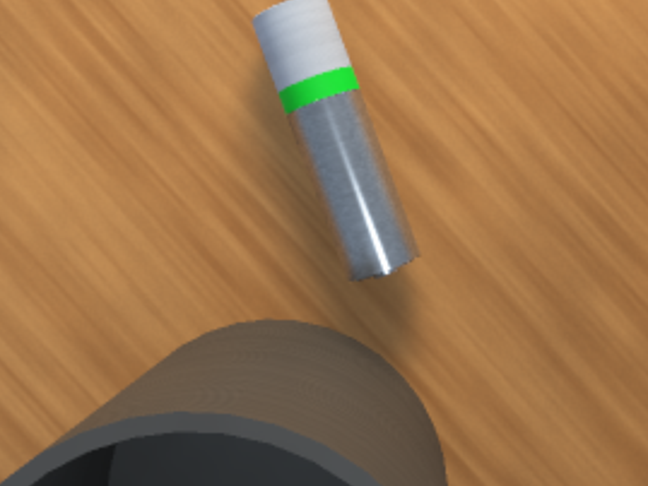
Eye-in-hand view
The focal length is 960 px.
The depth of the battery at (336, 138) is 214 millimetres.
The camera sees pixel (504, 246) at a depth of 231 millimetres.
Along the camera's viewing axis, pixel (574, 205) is 229 millimetres out.
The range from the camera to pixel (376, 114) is 231 millimetres.
